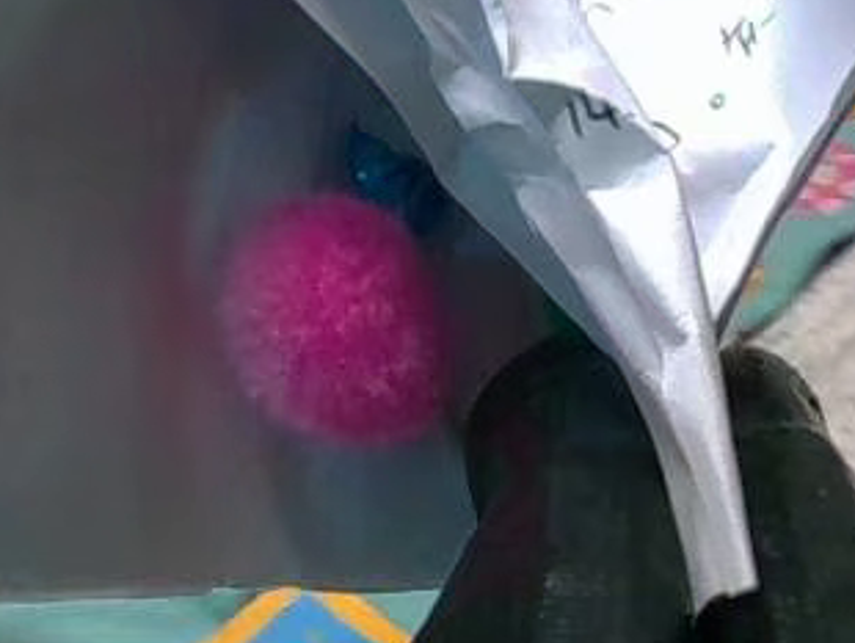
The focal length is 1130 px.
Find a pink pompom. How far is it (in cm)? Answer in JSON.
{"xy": [329, 296], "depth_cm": 10.3}
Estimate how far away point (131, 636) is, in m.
0.555
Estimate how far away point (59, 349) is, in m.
0.090
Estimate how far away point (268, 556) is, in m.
0.107
